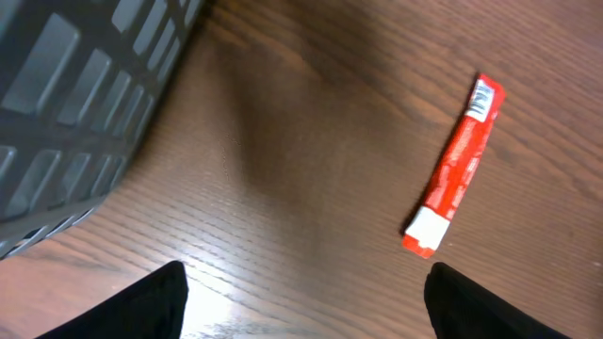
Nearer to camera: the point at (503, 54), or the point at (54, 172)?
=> The closer one is the point at (54, 172).
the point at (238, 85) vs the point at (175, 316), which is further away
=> I'd go with the point at (238, 85).
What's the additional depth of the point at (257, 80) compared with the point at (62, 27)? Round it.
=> The point at (257, 80) is 15 centimetres farther back.
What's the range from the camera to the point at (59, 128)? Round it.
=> I'd say 9 centimetres.
